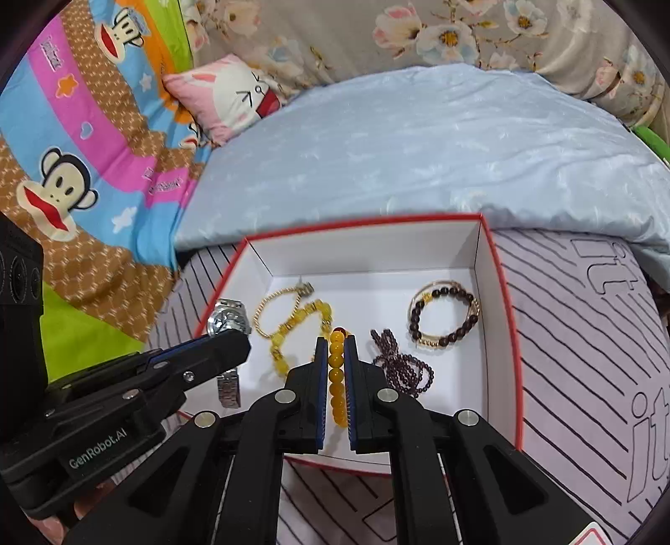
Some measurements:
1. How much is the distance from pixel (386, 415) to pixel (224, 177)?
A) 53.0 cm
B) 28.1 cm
A) 53.0 cm
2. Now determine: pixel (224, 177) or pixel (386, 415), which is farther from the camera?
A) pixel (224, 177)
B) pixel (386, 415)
A) pixel (224, 177)
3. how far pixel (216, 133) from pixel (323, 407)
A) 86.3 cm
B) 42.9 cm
A) 86.3 cm
